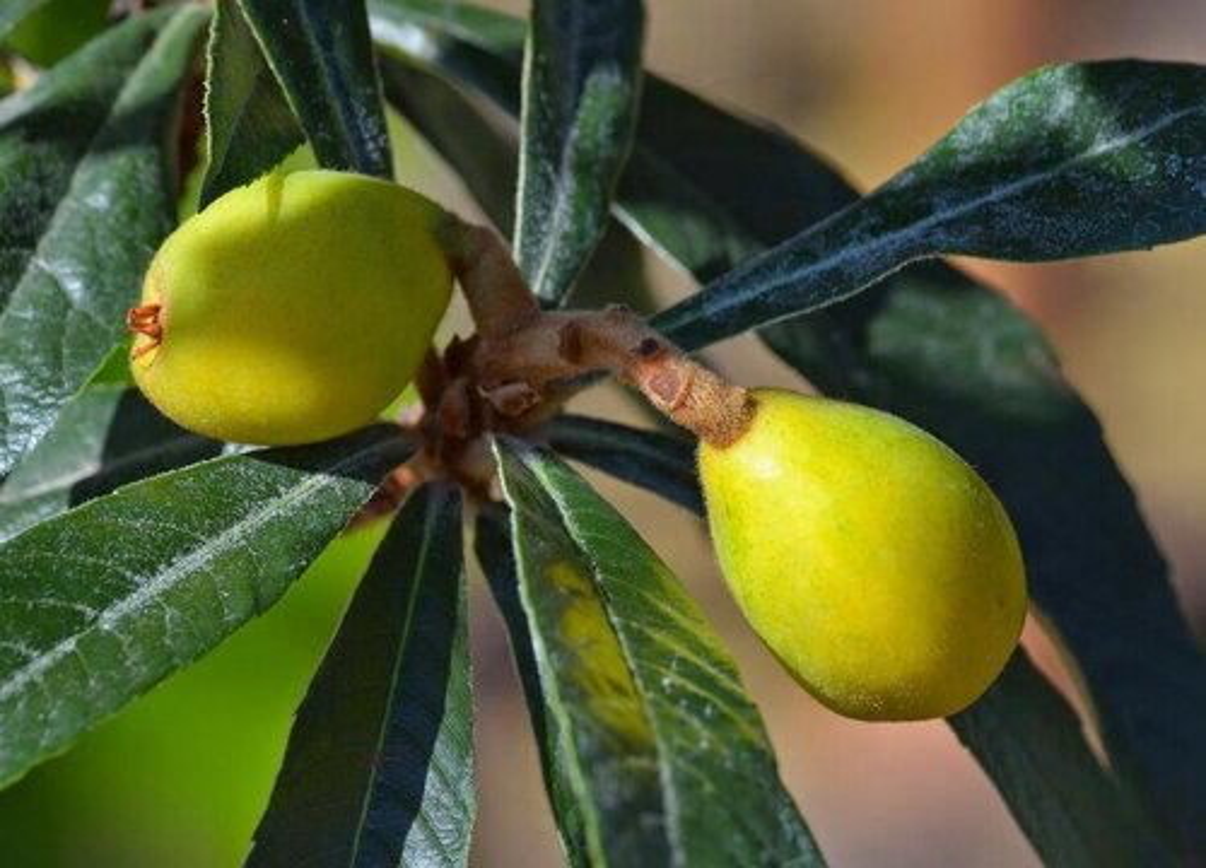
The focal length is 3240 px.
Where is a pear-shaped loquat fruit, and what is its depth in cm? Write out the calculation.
Position in the image: (864, 555)
Edge pixels: (748, 427), (985, 688)
Size in the image = sqrt((985 - 748)^2 + (688 - 427)^2) = 353 px
Actual size ≈ 3.5 cm
Distance = focal length * actual size / size in the image = 3240 * 3.5 / 353 = 32.1 cm
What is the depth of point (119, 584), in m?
0.332
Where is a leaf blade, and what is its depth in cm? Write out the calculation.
Position in the image: (633, 456)
Edge pixels: (551, 425), (703, 495)
Size in the image = sqrt((703 - 551)^2 + (495 - 425)^2) = 167 px
Actual size ≈ 2.0 cm
Distance = focal length * actual size / size in the image = 3240 * 2.0 / 167 = 38.8 cm
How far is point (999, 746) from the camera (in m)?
0.388
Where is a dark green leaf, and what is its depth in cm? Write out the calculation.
Position in the image: (500, 179)
Edge pixels: (384, 63), (647, 309)
Size in the image = sqrt((647 - 384)^2 + (309 - 63)^2) = 360 px
Actual size ≈ 5.2 cm
Distance = focal length * actual size / size in the image = 3240 * 5.2 / 360 = 46.8 cm
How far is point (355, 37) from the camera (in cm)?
37.6
